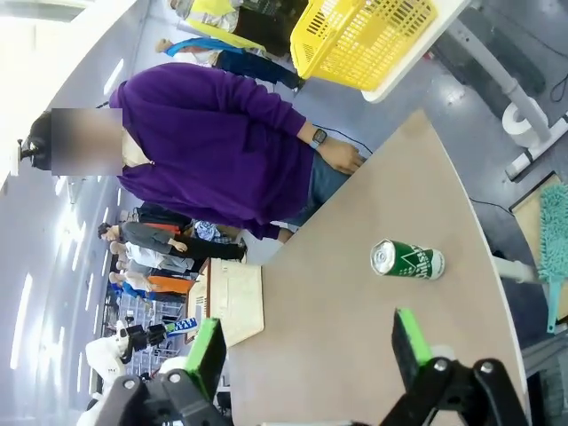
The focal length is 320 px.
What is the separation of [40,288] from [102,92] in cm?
277.3

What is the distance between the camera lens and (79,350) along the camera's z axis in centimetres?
463.0

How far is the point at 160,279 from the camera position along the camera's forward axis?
395.8cm

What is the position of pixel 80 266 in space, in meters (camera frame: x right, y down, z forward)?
(-3.389, 0.765, 4.872)

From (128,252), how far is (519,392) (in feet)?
13.13

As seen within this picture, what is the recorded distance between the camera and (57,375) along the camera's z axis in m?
3.36

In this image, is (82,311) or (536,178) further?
(82,311)

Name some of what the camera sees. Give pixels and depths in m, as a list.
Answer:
- green can (408, 260): 0.429 m
- basket (233, 302): 1.066 m

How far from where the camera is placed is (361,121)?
2273 millimetres

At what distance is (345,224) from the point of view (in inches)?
30.66

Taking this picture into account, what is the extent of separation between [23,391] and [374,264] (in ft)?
12.12

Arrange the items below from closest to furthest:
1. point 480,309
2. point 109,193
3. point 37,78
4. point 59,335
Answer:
point 480,309
point 37,78
point 59,335
point 109,193

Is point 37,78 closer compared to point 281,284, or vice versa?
point 281,284

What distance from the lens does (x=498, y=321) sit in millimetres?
366

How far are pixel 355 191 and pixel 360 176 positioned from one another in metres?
0.04

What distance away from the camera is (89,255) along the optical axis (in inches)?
214.36

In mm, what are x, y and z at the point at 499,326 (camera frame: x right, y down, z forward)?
(316, 146, 363)

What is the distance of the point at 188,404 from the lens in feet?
0.27
